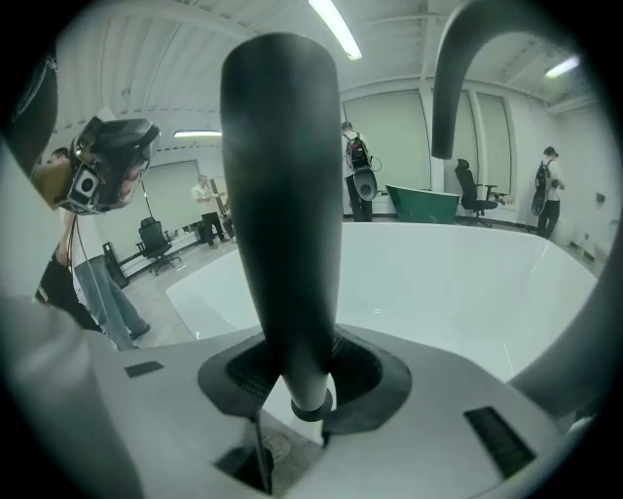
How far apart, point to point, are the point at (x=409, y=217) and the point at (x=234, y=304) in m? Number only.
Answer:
2.56
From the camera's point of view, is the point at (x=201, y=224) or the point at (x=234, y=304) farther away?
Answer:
point at (x=201, y=224)
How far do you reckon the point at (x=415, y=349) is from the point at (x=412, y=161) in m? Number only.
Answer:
3.29
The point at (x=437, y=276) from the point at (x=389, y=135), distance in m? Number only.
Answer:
3.00
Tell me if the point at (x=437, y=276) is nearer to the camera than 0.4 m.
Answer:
no
